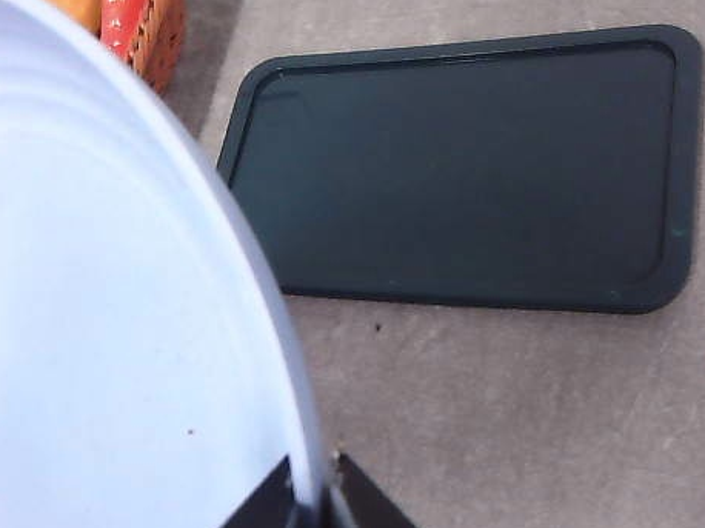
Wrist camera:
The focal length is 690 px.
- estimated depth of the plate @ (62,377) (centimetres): 18.2
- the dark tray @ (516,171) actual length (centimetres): 27.0
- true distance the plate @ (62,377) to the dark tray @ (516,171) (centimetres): 27.8
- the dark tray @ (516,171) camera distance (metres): 0.374
